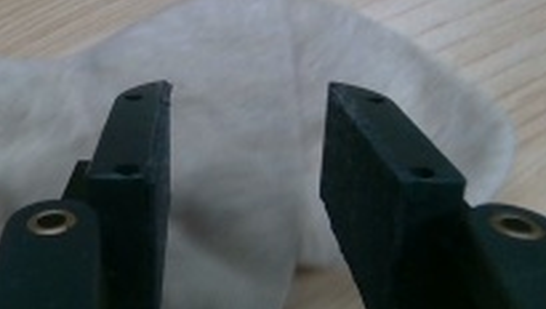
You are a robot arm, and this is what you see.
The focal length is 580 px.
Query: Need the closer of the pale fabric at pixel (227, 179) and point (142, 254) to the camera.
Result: point (142, 254)
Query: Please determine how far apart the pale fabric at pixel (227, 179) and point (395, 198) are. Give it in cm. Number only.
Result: 5.0
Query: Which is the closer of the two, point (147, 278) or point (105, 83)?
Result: point (147, 278)
